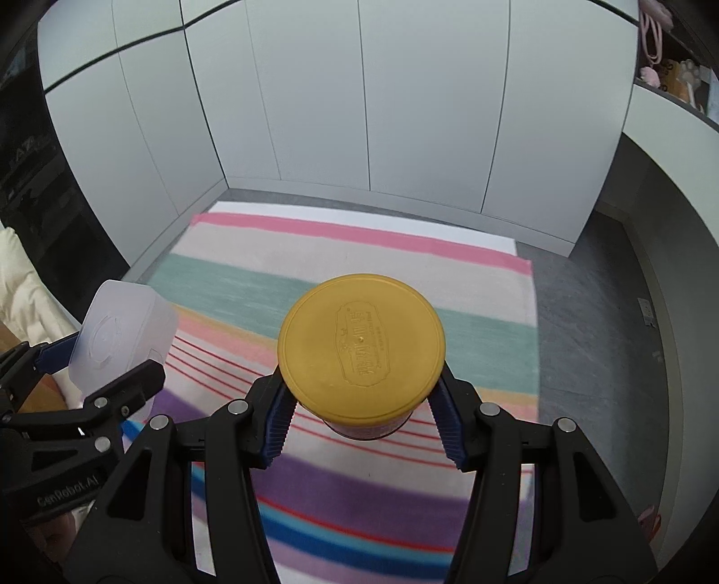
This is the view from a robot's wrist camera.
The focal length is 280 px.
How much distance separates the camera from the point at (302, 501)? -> 17.8 cm.
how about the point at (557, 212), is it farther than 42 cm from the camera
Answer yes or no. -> Yes.
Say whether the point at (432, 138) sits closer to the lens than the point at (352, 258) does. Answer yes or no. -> No.
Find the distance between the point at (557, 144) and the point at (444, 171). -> 43.5 cm.
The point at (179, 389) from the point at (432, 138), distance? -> 97.6 cm.
